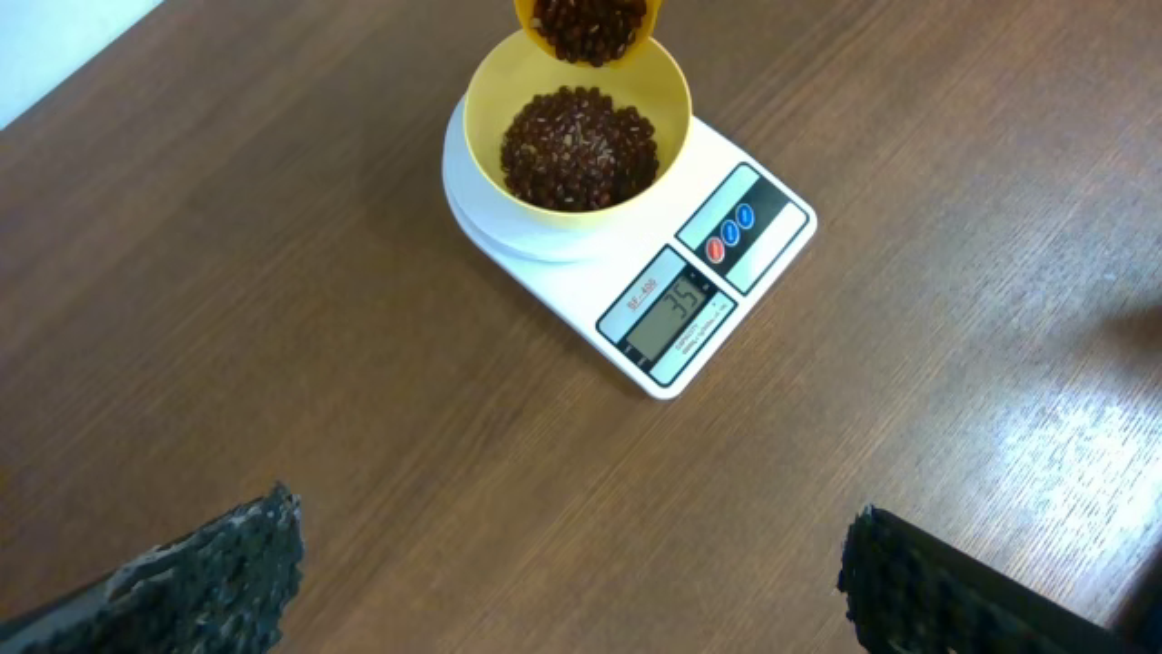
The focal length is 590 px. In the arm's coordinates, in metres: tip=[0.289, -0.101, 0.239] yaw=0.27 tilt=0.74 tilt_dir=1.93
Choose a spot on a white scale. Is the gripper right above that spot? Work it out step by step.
White scale: pixel (656, 280)
Where the gripper would land: (611, 510)
Offset right in the image ≈ 0.027 m
Offset up in the image ≈ 0.131 m
Image right, in the arm's axes = (cos(yaw), sin(yaw)) = (cos(0.27), sin(0.27)) = (0.964, 0.267)
Image up, in the arm's axes = (-sin(yaw), cos(yaw)) = (-0.267, 0.964)
Move = offset right × image right + offset up × image up = 0.027 × (0.964, 0.267) + 0.131 × (-0.267, 0.964) = (-0.009, 0.133) m
Goal = tip + move = (0.289, -0.101) + (-0.009, 0.133) = (0.280, 0.032) m
Distance to move = √((-0.009)² + 0.133²) = 0.133 m
Lined up (within 0.02 m)? 0.133 ≥ 0.02, so no
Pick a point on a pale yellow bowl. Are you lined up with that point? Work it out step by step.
Pale yellow bowl: pixel (518, 73)
Where the gripper would land: (611, 510)
Offset right in the image ≈ -0.051 m
Offset up in the image ≈ 0.238 m
Image right, in the arm's axes = (cos(yaw), sin(yaw)) = (cos(0.27), sin(0.27)) = (0.964, 0.267)
Image up, in the arm's axes = (-sin(yaw), cos(yaw)) = (-0.267, 0.964)
Move = offset right × image right + offset up × image up = -0.051 × (0.964, 0.267) + 0.238 × (-0.267, 0.964) = (-0.113, 0.216) m
Goal = tip + move = (0.289, -0.101) + (-0.113, 0.216) = (0.176, 0.115) m
Distance to move = √((-0.113)² + 0.216²) = 0.244 m
Lined up (within 0.02 m)? 0.244 ≥ 0.02, so no
